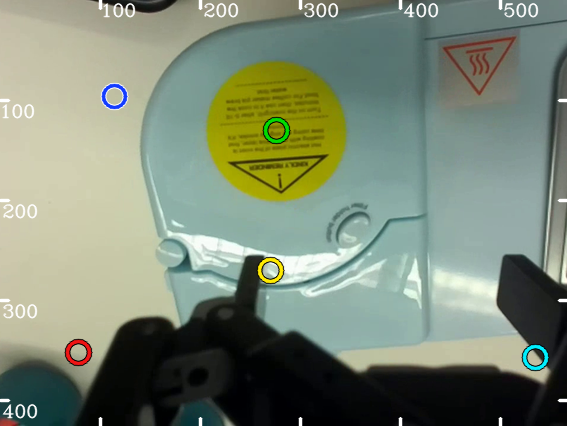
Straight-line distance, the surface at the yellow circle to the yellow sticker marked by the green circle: seven centimetres.
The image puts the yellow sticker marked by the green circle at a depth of twenty centimetres.
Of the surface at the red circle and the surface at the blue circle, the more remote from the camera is the surface at the red circle.
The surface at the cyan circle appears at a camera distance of forty-eight centimetres.
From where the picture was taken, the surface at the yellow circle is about twenty-two centimetres away.
